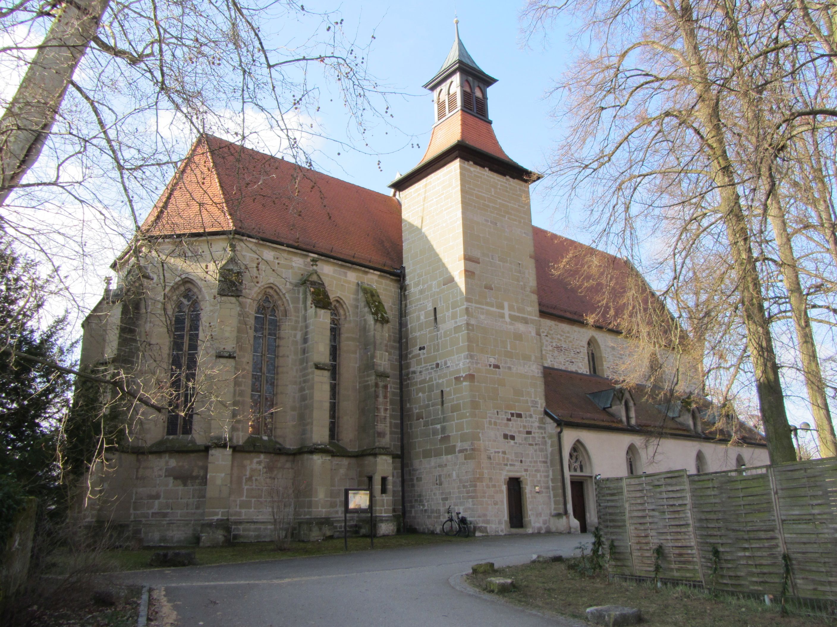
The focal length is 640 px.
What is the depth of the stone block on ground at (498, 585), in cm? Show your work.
Edge pixels: (486, 585), (514, 585)
Physical size ~ 36.8 cm
Apparent size = 514 - 486 = 28 px
Depth = focal length * physical size / apparent size = 640 * 36.8 / 28 = 841.1 cm
